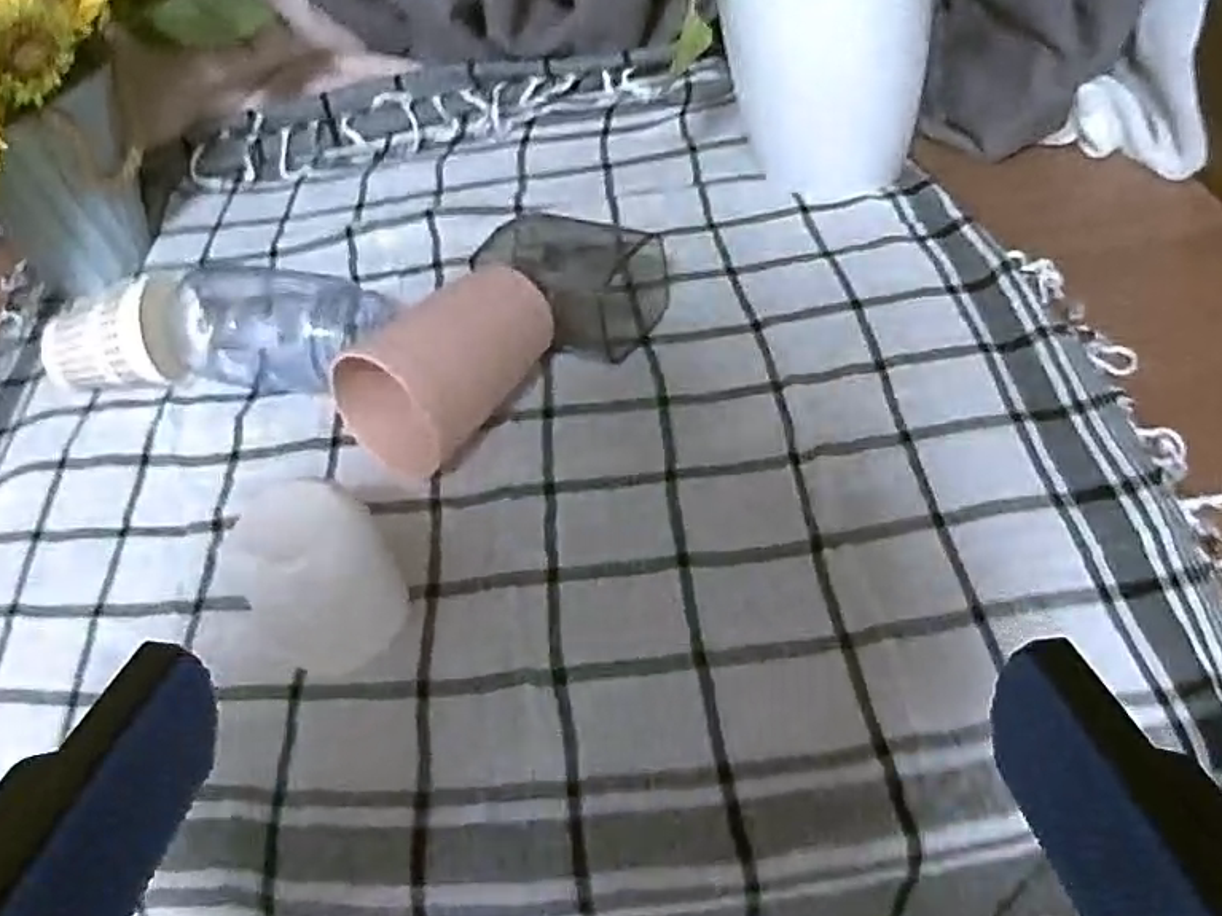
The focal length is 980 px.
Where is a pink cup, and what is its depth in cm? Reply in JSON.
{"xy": [442, 365], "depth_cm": 45.4}
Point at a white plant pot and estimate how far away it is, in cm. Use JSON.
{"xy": [822, 56], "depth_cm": 54.8}
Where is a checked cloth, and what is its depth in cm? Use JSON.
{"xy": [671, 725], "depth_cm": 35.8}
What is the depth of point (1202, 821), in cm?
6.8
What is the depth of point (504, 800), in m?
0.342
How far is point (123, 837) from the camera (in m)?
0.081
